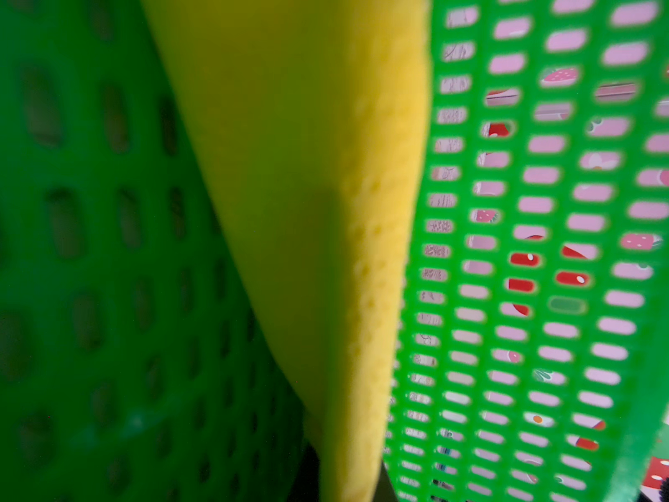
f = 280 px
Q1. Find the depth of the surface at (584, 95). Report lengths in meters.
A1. Looks like 0.063 m.

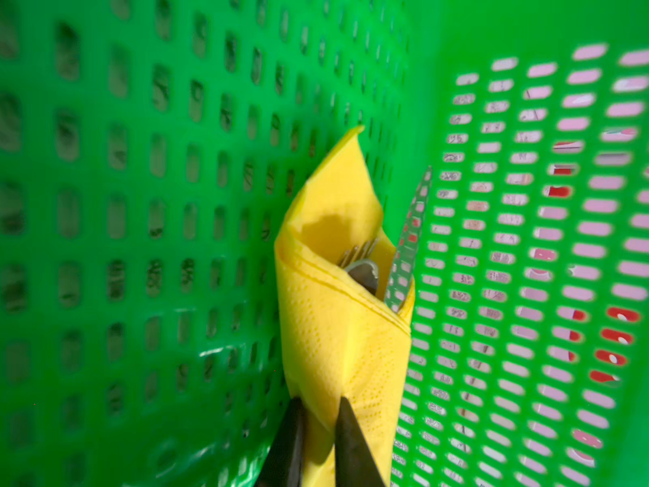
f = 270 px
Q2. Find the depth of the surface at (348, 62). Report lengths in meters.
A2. Looks like 0.090 m.

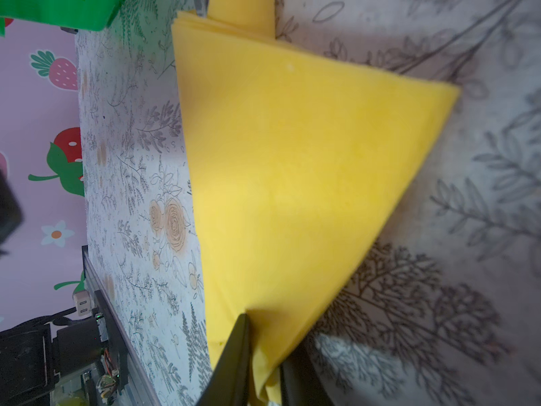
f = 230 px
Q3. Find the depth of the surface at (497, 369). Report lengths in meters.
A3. Looks like 0.053 m.

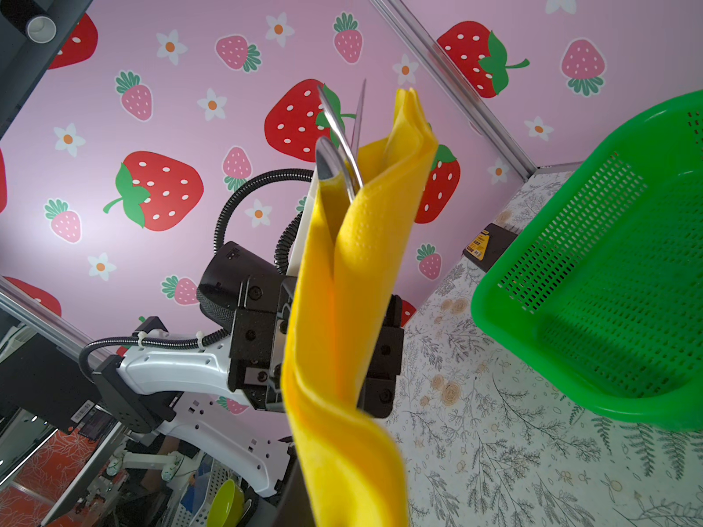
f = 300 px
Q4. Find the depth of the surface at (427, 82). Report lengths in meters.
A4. Looks like 0.706 m.

